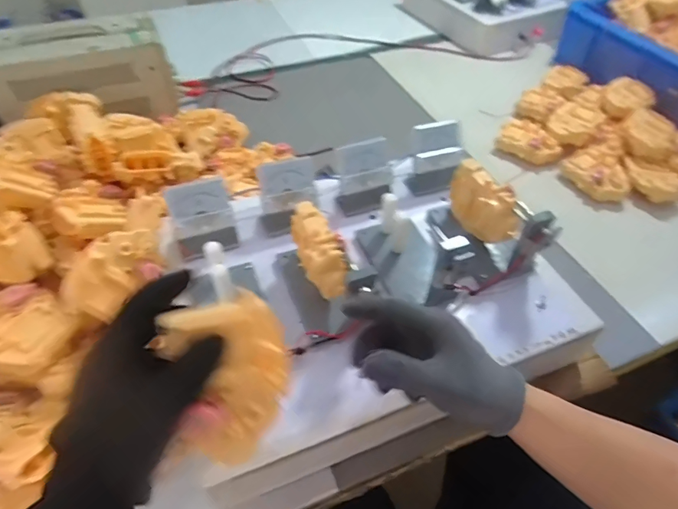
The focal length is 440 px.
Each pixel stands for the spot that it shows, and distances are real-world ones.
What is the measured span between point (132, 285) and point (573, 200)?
0.627m

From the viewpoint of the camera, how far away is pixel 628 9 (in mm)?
847

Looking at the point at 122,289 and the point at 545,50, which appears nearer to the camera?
the point at 122,289

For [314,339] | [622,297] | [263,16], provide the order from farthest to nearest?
[263,16] > [622,297] > [314,339]

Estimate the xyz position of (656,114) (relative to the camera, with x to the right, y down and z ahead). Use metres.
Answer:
(0.504, -0.222, 0.703)

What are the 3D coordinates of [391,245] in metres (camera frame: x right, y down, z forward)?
(0.058, -0.010, 0.487)

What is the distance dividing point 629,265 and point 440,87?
0.569 meters

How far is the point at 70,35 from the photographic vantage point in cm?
68.3

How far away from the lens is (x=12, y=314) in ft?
1.356

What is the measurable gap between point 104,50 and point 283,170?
16.12 inches

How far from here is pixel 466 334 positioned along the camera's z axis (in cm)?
32.8

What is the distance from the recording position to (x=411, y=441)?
0.420 m

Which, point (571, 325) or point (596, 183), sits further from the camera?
point (596, 183)

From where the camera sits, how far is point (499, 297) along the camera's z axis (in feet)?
1.514

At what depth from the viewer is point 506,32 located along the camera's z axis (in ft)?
3.233

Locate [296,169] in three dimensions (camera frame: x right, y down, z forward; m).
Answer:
(-0.048, -0.096, 0.497)

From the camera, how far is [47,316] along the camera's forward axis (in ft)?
1.363

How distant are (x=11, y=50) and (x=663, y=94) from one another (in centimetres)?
102.7

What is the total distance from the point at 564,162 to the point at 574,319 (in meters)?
0.356

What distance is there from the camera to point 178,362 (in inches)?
10.04

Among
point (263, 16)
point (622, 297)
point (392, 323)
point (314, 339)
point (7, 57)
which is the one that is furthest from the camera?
point (263, 16)

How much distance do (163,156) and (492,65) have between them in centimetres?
79.6

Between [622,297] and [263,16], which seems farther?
[263,16]
